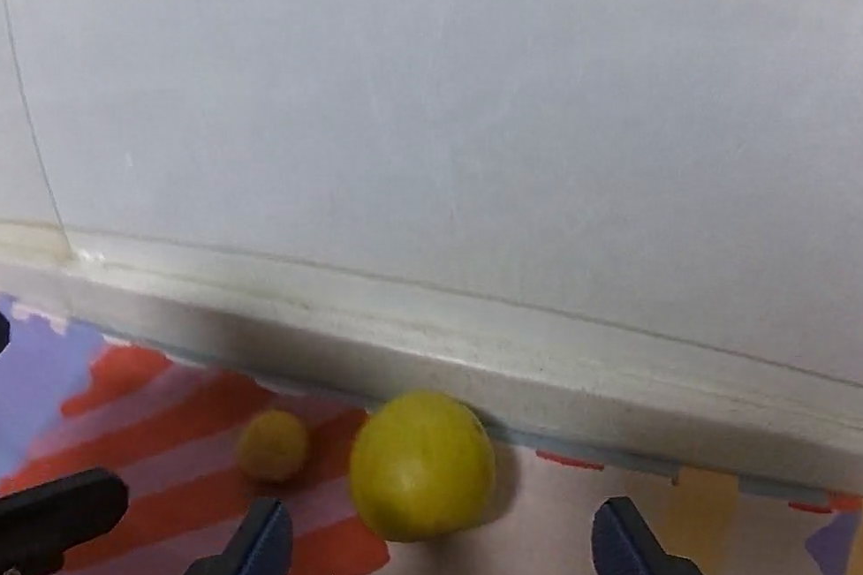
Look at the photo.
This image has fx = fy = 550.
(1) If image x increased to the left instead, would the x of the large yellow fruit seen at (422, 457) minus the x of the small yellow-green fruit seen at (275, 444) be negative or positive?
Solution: negative
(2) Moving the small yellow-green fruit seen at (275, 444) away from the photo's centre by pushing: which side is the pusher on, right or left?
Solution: right
